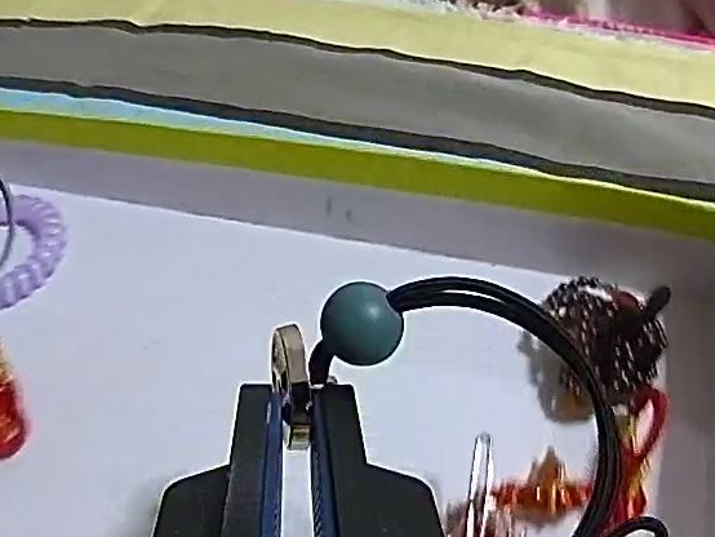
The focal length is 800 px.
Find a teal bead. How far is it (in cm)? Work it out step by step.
Position in the image: (360, 325)
Edge pixels: (336, 290), (383, 360)
Apparent span = sqrt((383 - 336)**2 + (360 - 290)**2) = 84 px
Real span ~ 1.3 cm
Depth = focal length * real span / apparent span = 800 * 1.3 / 84 = 12.4 cm
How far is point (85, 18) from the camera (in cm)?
37.4
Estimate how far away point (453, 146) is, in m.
0.270
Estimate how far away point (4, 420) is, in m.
0.193
